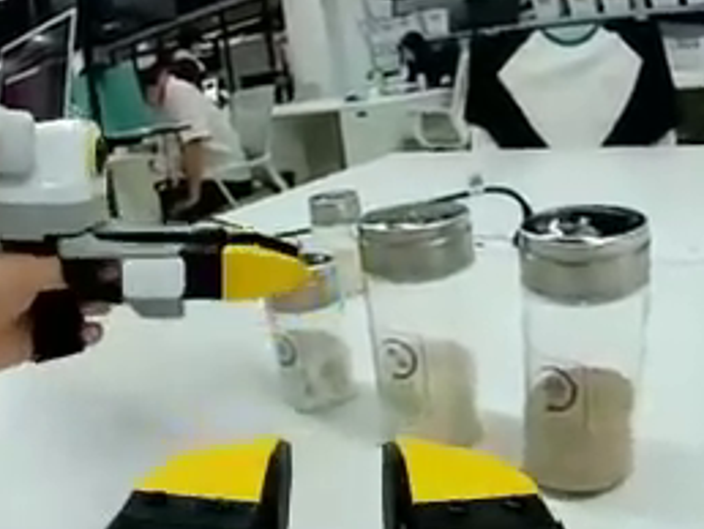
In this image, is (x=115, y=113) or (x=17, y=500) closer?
(x=17, y=500)

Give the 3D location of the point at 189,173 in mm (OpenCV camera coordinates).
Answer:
(-702, -386, 2401)

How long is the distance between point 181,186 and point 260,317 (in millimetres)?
2071

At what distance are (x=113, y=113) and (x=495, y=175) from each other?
1495 mm

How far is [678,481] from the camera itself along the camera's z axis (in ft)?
0.724

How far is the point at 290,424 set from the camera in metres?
0.330

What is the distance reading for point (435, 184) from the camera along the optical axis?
0.920 metres

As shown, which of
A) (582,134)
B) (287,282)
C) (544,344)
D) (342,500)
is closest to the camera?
(544,344)

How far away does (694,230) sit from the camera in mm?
513

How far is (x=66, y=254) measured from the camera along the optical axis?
0.269 metres

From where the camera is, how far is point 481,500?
0.292 feet

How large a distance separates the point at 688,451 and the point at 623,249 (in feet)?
0.416

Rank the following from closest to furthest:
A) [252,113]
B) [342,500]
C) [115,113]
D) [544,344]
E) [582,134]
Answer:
1. [544,344]
2. [342,500]
3. [582,134]
4. [115,113]
5. [252,113]

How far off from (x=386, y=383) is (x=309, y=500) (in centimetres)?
6.9

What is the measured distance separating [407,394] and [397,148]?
354.0cm

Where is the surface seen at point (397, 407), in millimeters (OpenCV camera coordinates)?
(22, 71, 279)

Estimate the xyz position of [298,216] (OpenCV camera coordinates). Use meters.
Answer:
(-0.078, -0.069, 0.839)

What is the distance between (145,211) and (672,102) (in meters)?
1.988

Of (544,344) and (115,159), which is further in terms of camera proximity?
(115,159)

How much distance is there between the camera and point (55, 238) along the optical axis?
0.276m

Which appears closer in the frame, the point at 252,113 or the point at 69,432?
the point at 69,432

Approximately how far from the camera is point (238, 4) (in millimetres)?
5517

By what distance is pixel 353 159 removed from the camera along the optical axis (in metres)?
3.707
